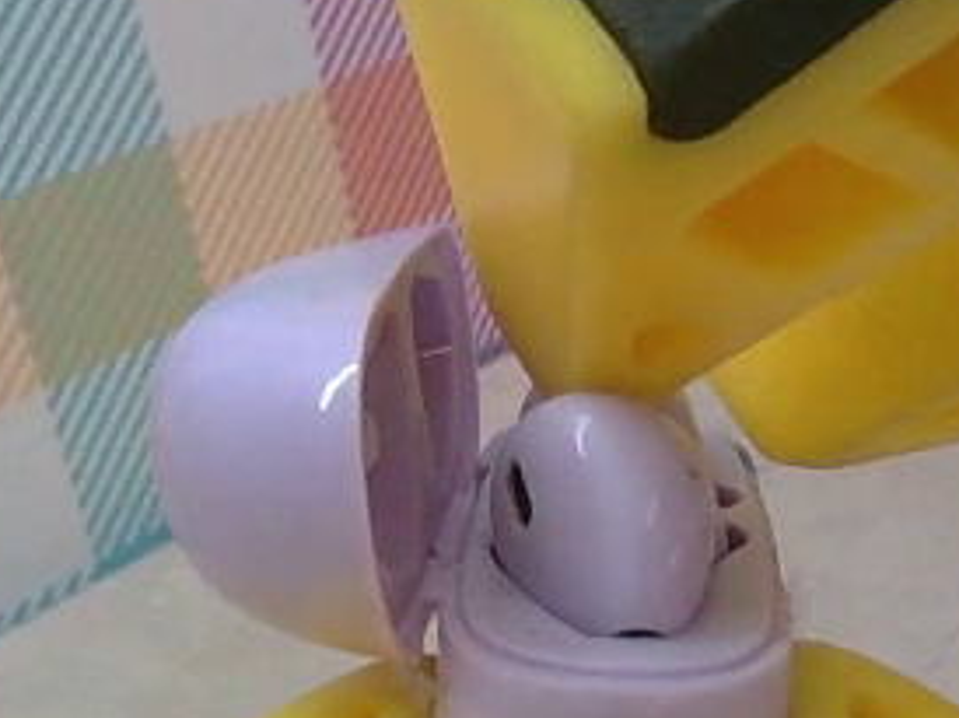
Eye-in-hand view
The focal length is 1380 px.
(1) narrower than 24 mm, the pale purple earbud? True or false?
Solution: True
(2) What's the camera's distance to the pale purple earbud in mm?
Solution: 72
